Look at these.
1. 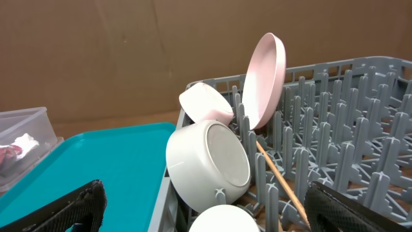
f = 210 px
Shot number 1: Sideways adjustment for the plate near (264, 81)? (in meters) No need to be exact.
0.12 to the right
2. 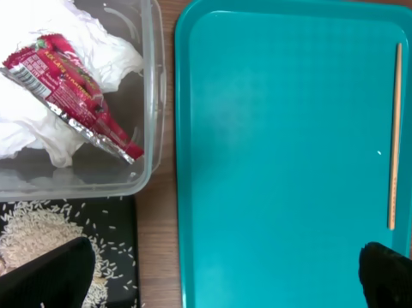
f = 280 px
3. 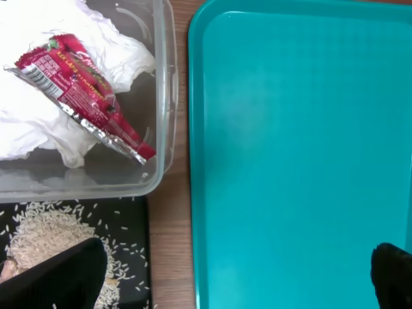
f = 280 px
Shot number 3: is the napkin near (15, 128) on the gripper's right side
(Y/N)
N
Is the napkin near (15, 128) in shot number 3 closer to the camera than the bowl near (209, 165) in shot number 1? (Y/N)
N
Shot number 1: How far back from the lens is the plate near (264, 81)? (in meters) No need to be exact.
0.42
